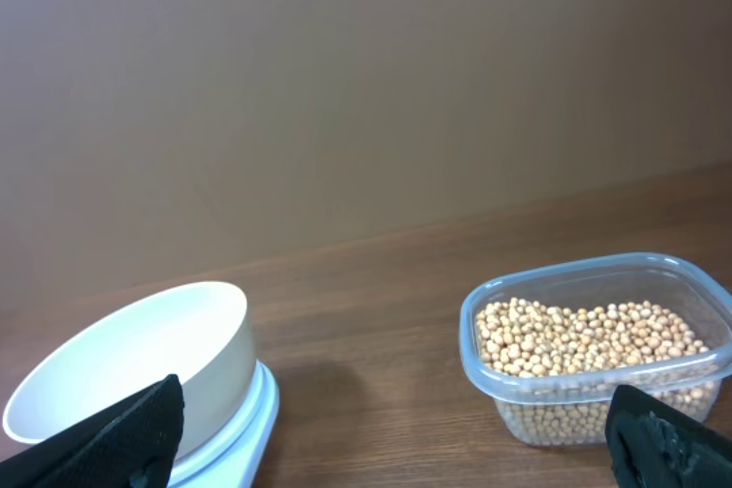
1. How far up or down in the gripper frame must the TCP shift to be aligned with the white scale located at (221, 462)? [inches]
7.6 in down
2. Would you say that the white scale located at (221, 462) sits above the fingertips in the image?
no
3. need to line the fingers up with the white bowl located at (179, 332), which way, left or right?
left
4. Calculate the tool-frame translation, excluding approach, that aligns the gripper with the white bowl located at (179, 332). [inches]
7.7 in to the left and 6.5 in down
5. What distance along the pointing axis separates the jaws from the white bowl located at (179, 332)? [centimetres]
~25.0 cm
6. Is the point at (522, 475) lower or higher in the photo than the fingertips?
lower
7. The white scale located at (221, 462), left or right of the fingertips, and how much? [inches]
4.8 in to the left
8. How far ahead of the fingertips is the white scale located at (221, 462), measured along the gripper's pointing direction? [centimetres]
~13.9 cm
